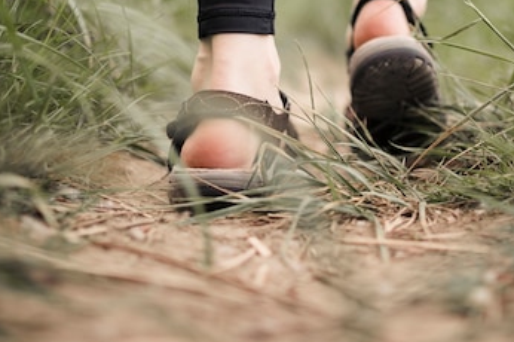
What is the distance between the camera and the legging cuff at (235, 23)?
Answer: 92.1 cm
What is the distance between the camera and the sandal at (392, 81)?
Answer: 103.7 cm
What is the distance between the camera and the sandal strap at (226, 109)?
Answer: 91.5 cm
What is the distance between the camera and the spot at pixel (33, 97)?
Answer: 90.2 cm
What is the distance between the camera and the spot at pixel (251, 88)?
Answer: 93.4 cm
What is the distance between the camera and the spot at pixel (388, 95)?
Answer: 105.3 cm
